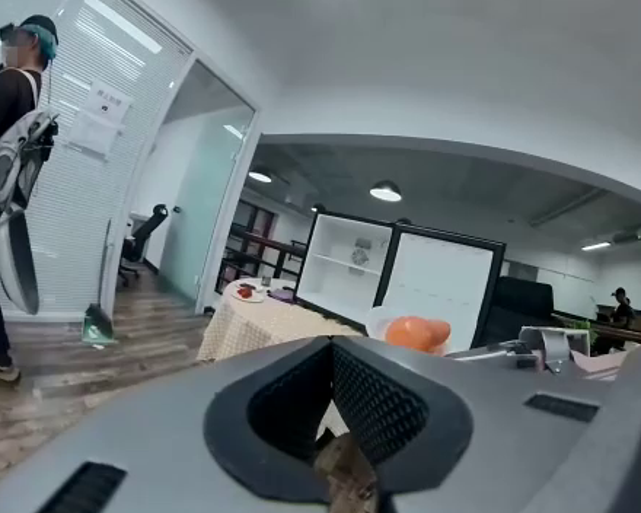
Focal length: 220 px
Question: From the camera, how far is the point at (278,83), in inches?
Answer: About 77.7 inches from the camera.

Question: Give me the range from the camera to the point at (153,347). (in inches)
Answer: The point at (153,347) sits about 50.4 inches away.

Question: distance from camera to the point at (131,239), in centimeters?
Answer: 198.3 centimeters from the camera.

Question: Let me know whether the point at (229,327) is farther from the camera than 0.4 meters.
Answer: Yep

